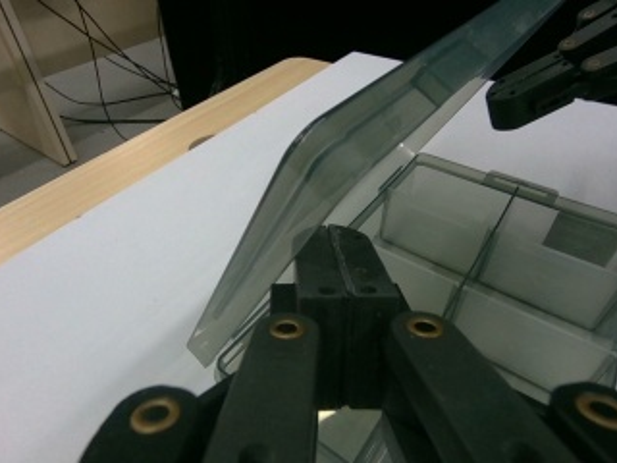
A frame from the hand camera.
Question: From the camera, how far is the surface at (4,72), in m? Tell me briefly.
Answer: The surface at (4,72) has a depth from the camera of 1.299 m.

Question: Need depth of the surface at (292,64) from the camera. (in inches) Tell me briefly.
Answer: The z-distance from the camera to the surface at (292,64) is 22.1 in.

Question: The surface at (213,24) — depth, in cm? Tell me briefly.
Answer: The range from the camera to the surface at (213,24) is 126.5 cm.

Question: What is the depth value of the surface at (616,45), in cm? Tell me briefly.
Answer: The camera is separated from the surface at (616,45) by 21.7 cm.

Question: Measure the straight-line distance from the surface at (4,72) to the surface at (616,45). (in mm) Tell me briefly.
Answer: A string stretched from the surface at (4,72) to the surface at (616,45) would measure 1619 mm.

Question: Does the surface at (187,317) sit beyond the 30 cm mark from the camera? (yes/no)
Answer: no

